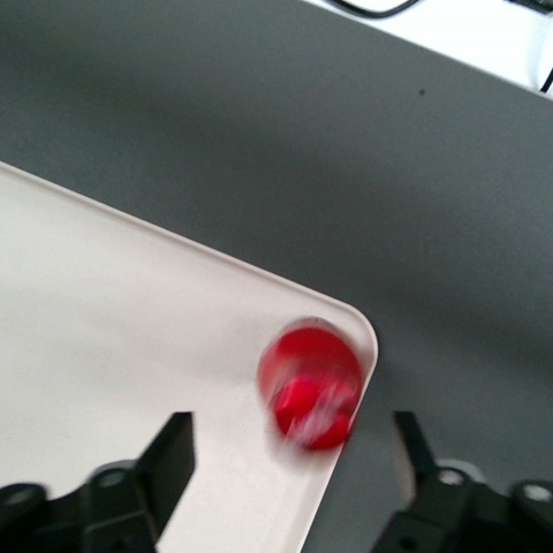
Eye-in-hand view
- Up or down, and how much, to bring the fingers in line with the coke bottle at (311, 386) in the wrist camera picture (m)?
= up 0.009
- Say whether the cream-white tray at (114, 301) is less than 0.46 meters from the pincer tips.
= yes
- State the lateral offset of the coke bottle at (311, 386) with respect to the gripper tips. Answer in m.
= right 0.008
